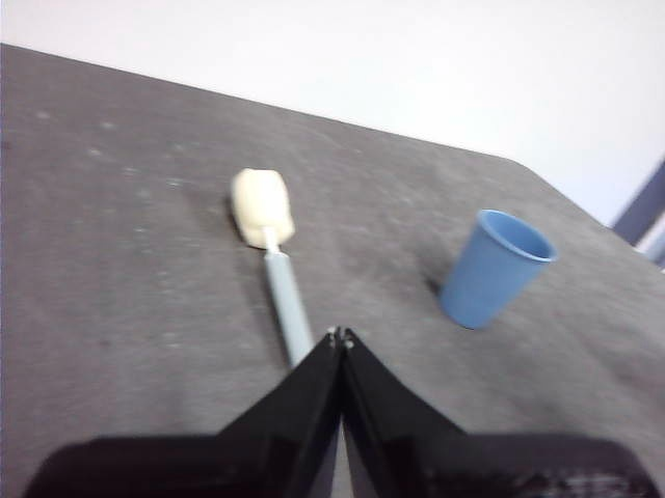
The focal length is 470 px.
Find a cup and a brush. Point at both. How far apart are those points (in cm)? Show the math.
Cup: at (496, 268), depth ≈ 45.3 cm
Brush: at (272, 260), depth ≈ 41.8 cm
Gap in the image plane ≈ 21.0 cm
Depth gap = 45.3 - 41.8 = 3.5 cm
Total distance = √(gap in the image plane² + depth gap²) = √(21.0² + 3.5²) = 21.3 cm
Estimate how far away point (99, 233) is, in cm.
39.9
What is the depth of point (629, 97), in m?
1.166
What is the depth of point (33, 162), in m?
0.444
